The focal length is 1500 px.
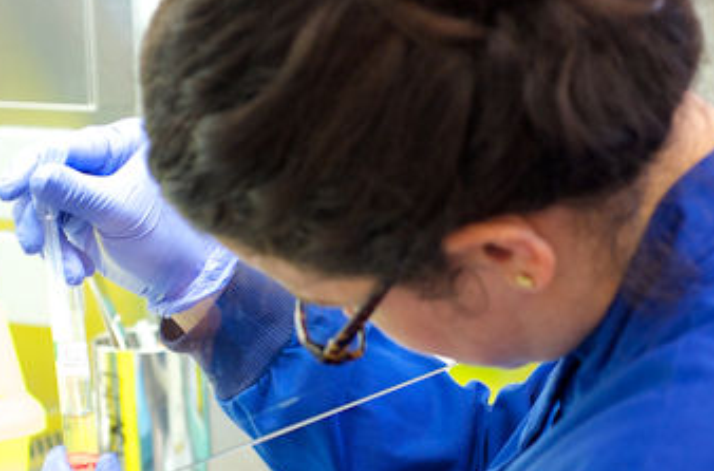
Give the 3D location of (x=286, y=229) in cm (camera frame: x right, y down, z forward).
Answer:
(-4, 0, 87)

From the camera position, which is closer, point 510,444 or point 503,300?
point 503,300

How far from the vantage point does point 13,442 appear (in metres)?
1.46

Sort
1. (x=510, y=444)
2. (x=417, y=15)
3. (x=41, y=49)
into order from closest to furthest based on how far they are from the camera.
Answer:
(x=417, y=15), (x=510, y=444), (x=41, y=49)

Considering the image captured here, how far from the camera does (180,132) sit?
0.88 metres

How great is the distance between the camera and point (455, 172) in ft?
2.73

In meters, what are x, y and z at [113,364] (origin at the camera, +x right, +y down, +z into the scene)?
(-0.23, 0.12, 1.39)

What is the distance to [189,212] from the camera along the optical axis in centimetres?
90

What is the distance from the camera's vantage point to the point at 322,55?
817 millimetres

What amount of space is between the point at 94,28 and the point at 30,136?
0.65ft

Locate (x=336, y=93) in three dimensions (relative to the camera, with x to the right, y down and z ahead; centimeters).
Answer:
(-1, -8, 82)

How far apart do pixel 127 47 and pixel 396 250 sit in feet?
3.42

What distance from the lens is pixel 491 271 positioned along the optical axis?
909mm

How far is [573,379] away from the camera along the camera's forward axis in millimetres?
1028

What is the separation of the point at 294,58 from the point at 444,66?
0.27 feet

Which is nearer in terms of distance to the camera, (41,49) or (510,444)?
(510,444)

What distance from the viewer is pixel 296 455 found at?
4.35 ft

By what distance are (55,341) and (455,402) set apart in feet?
1.22

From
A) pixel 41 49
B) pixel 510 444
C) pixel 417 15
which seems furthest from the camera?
pixel 41 49

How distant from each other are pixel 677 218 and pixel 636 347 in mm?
83

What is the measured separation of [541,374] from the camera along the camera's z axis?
136 cm

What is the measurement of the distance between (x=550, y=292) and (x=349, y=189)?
0.17 meters

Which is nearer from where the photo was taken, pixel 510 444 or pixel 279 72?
pixel 279 72
